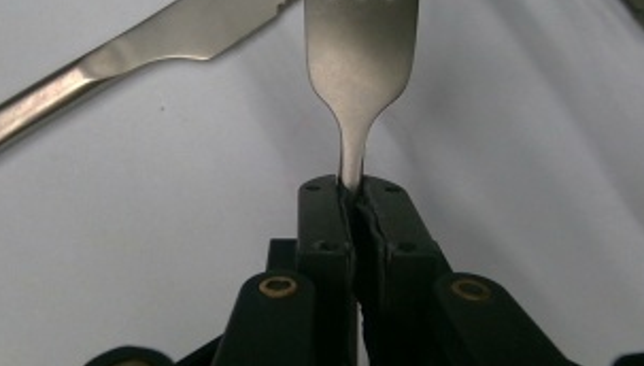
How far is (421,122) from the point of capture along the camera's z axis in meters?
0.140

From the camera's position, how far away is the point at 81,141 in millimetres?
140

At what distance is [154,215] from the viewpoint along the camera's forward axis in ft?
0.457

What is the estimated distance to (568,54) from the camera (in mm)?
141

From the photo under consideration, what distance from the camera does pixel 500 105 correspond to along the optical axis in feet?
0.460

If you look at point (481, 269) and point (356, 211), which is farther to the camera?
point (481, 269)

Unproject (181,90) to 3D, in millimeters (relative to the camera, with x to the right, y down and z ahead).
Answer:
(-43, -29, 140)

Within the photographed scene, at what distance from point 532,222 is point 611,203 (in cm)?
2.4

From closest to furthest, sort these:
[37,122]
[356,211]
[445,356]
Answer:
1. [445,356]
2. [356,211]
3. [37,122]

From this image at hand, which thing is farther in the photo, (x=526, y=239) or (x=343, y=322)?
(x=526, y=239)

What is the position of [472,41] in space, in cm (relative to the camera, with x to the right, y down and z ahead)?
(4.5, -4.3, 14.1)

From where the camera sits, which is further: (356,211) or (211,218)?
(211,218)

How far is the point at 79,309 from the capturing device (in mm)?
138

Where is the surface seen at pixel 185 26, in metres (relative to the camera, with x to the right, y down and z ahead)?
(-0.042, -0.048, 0.141)

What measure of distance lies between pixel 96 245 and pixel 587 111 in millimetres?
153

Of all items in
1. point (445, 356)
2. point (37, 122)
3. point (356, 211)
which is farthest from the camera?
point (37, 122)

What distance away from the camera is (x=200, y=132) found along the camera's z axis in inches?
5.51

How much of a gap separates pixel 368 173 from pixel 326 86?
0.180ft

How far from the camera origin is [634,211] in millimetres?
139

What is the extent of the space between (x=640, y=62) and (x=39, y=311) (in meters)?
0.197

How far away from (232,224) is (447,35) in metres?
0.086

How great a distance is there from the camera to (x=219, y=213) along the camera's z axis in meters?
0.139

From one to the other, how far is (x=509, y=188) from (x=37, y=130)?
0.145 m
